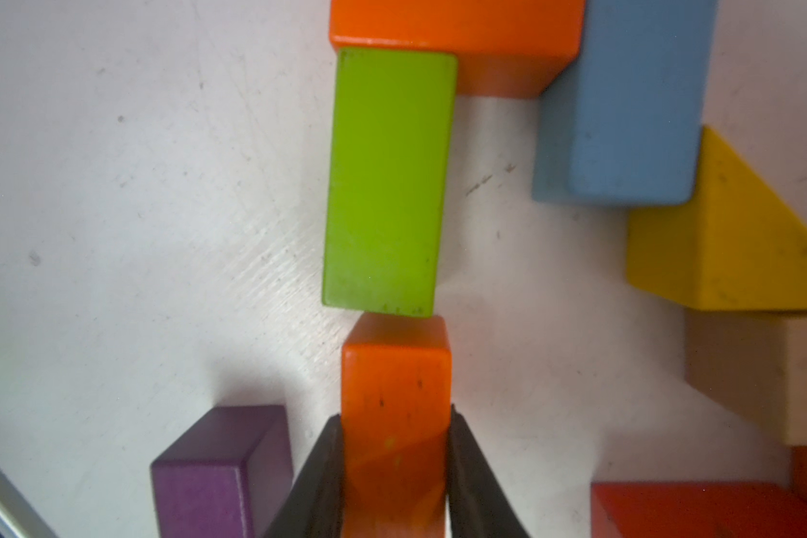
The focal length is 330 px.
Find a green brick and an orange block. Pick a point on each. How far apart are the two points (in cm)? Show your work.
Green brick: at (393, 92), depth ≈ 8.2 cm
Orange block: at (497, 12), depth ≈ 7.8 cm
Gap across the image ≈ 3.0 cm
Depth gap = 8.2 − 7.8 = 0.4 cm
Straight-line distance = √(gap across the image² + depth gap²) = √(3.0² + 0.4²) = 3.0 cm
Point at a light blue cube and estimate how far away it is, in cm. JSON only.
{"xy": [619, 134], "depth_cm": 7.9}
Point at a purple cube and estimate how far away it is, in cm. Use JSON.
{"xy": [223, 472], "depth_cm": 9.7}
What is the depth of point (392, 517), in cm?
7.9
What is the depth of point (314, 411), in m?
0.122
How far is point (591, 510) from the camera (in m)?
0.116
